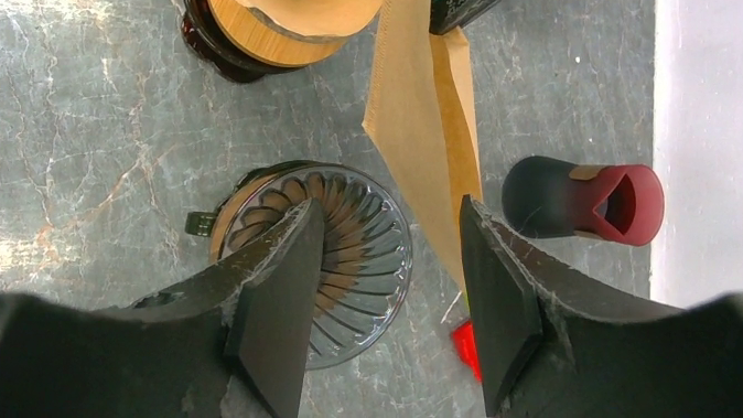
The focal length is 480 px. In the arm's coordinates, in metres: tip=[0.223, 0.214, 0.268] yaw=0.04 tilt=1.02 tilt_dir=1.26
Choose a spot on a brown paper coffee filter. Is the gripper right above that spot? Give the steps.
Brown paper coffee filter: at (419, 122)
Where the gripper would land: (233, 187)
Gap right in the image ≈ 0.013 m
Gap up in the image ≈ 0.027 m
Image right, in the arm's axes = (cos(yaw), sin(yaw)) = (cos(0.04), sin(0.04)) = (0.999, 0.040)
Image up, in the arm's axes = (-sin(yaw), cos(yaw)) = (-0.040, 0.999)
Move = gap right · image right + gap up · image up = 0.013 · (0.999, 0.040) + 0.027 · (-0.040, 0.999) = (0.012, 0.027) m
New position = tip + move = (0.223, 0.214) + (0.012, 0.027) = (0.235, 0.241) m
Length of the move = √(0.012² + 0.027²) = 0.030 m
Lined up (within 0.02 m)? 0.030 ≥ 0.02, so no
